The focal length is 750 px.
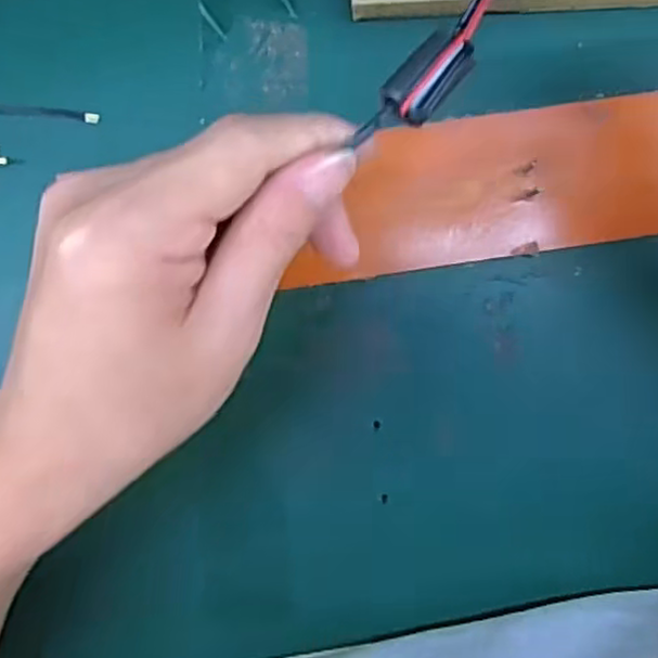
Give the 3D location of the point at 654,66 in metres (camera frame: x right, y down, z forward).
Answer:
(0.170, -0.136, 0.359)

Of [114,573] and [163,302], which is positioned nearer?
[163,302]

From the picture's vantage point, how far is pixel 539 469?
15.06 inches

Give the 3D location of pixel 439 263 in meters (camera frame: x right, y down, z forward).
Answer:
(0.056, -0.033, 0.371)

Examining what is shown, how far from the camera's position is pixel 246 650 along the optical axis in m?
0.38

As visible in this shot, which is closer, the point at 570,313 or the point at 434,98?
the point at 434,98

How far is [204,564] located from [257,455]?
52 mm

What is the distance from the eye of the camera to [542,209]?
359 millimetres

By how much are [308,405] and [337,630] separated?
103 millimetres

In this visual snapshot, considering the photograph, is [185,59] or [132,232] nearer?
[132,232]

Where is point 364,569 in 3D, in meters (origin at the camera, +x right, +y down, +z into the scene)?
(0.019, 0.112, 0.386)

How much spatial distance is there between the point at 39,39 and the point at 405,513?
0.30m

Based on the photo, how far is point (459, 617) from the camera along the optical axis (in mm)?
386

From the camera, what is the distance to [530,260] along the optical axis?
0.37m

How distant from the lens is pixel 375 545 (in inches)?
15.21

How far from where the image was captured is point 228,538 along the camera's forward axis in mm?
383

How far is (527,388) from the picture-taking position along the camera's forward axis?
1.242 feet

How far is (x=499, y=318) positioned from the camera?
0.37 m

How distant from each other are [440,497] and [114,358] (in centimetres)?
22.1

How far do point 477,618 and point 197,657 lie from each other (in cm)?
12.9

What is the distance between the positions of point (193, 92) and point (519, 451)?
0.802 ft
